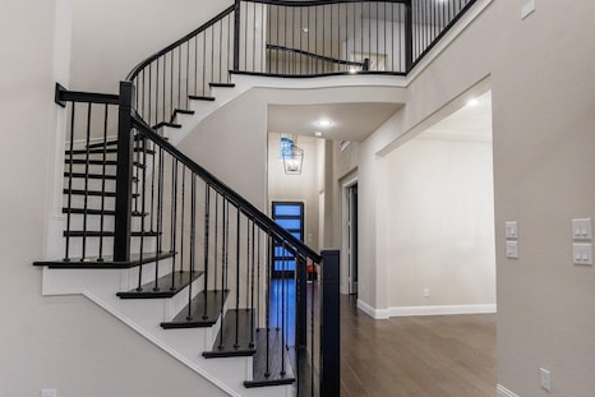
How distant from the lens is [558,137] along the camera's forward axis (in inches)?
84.8

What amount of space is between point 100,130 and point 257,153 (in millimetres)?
2005

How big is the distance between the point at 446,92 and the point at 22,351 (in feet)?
12.0

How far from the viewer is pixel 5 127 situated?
226cm

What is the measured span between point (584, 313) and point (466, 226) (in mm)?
4119

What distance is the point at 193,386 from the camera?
2206 millimetres

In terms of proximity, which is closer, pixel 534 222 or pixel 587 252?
pixel 587 252

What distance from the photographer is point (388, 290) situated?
5.67m

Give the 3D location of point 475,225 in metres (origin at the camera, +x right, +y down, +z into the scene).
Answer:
(2.88, 0.43, 5.90)

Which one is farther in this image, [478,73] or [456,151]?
[456,151]

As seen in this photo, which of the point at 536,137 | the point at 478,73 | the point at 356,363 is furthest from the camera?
the point at 356,363

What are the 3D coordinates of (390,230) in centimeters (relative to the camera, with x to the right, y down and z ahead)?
(145, 50, 576)

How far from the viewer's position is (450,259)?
5813 millimetres

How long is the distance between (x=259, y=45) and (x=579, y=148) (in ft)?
13.8

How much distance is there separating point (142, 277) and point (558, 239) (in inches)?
102

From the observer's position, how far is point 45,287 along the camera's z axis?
7.13ft

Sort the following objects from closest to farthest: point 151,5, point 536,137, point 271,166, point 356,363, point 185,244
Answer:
point 536,137, point 356,363, point 185,244, point 151,5, point 271,166

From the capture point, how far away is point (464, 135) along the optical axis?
571 cm

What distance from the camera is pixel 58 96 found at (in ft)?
7.72

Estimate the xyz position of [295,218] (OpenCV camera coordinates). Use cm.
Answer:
(-3, 62, 1125)

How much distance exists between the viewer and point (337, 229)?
8.55 metres

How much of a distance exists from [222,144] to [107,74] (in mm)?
1909

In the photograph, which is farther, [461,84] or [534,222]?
[461,84]
